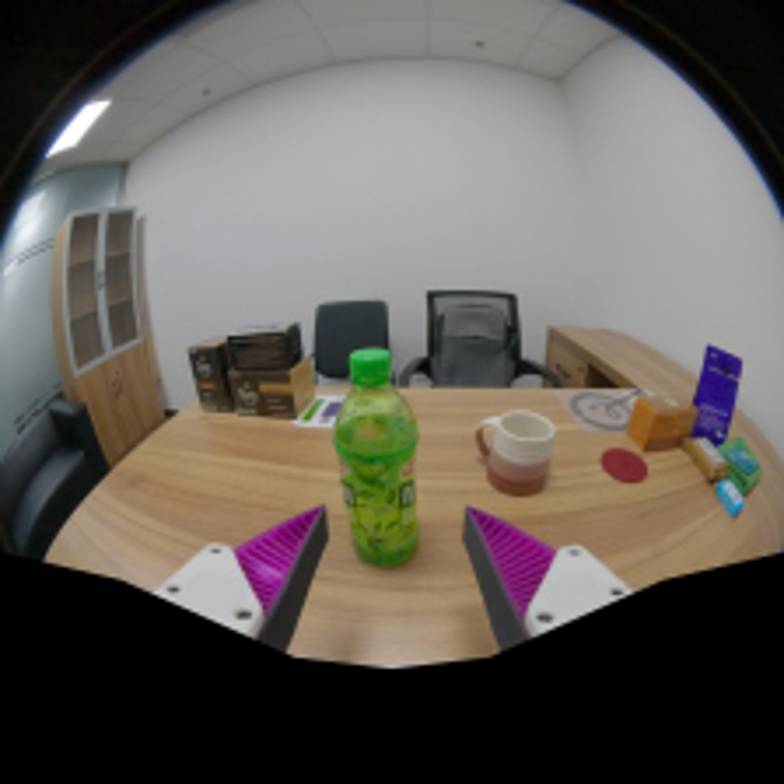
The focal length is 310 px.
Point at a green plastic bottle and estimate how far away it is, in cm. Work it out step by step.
Position in the image: (376, 463)
Endpoints: (337, 456), (414, 456)
Size in the image = 414 - 337 = 77 px
Physical size ~ 5.6 cm
Distance from the camera = focal length * physical size / size in the image = 310 * 5.6 / 77 = 22.5 cm
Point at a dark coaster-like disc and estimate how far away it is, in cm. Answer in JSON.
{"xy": [624, 467], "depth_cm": 34.5}
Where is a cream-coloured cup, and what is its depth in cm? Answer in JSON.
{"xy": [519, 446], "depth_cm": 31.5}
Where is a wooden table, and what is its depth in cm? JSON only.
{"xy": [211, 491], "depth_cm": 35.5}
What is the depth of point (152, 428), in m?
1.831
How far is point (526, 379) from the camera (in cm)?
169.1
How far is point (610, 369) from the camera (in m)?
0.753
